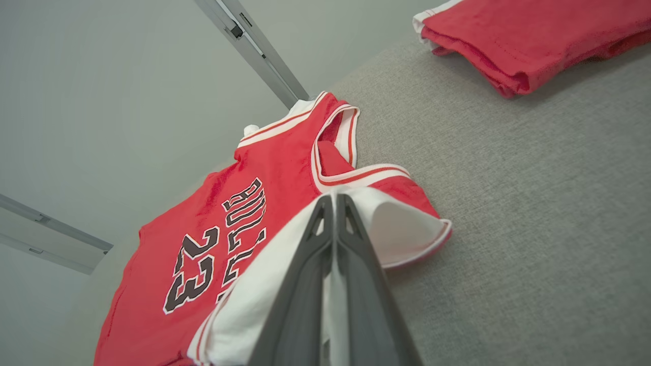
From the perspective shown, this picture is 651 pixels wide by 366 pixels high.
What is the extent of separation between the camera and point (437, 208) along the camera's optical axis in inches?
6.58

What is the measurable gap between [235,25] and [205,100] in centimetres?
21.9

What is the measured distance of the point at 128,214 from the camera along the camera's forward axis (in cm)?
94.2

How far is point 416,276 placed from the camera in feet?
0.496

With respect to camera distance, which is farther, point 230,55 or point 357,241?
point 230,55

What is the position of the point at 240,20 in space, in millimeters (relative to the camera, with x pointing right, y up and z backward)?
(-198, 386, -590)

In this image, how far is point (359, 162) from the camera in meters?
0.232

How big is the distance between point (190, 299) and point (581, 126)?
0.345 meters

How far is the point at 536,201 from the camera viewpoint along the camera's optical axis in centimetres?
13.8

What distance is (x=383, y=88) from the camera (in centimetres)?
28.8

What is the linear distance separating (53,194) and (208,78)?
73.4cm

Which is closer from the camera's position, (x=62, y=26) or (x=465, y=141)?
(x=465, y=141)

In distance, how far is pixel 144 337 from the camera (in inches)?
10.13

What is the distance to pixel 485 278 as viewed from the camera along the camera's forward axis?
0.432 ft

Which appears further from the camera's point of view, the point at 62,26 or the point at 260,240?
the point at 62,26

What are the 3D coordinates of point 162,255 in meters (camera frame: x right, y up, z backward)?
(-0.219, -0.100, -0.337)

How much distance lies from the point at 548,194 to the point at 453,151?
0.209ft

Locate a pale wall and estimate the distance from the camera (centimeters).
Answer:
(102, 102), 66.1 centimeters
